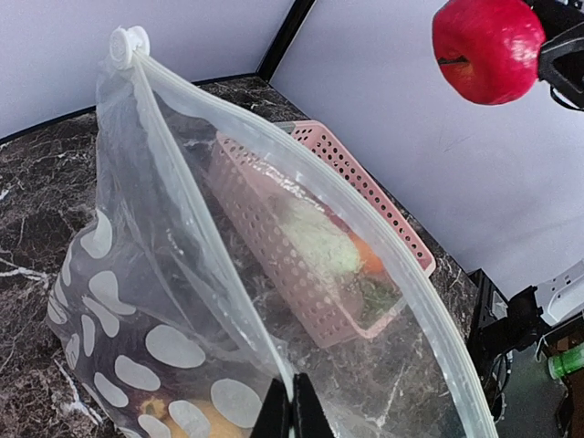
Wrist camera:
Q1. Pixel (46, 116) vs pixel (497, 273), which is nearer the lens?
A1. pixel (46, 116)

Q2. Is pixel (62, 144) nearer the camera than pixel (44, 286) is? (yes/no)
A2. no

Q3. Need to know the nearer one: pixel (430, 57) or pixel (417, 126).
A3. pixel (430, 57)

